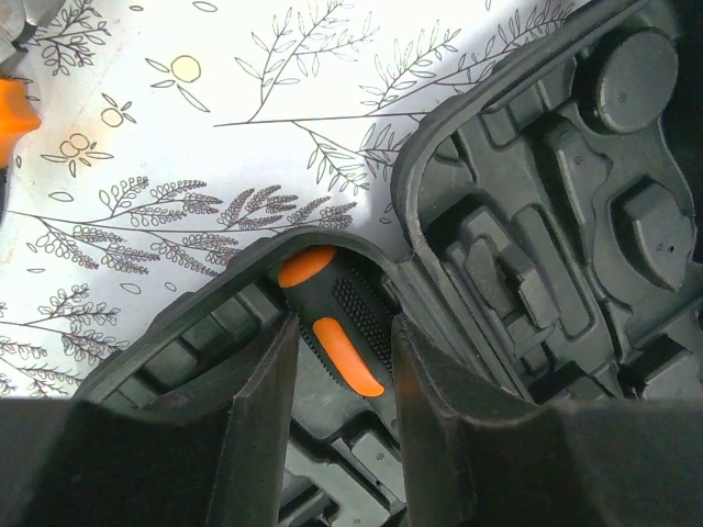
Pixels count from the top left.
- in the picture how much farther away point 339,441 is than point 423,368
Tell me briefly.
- The gap is 7.8 cm.
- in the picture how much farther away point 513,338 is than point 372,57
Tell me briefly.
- The gap is 3.3 cm.
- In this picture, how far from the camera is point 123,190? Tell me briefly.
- About 14.0 cm.
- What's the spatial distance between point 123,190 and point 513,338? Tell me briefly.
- I'd say 15.9 cm.
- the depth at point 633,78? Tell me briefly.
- It's 15.2 cm away.
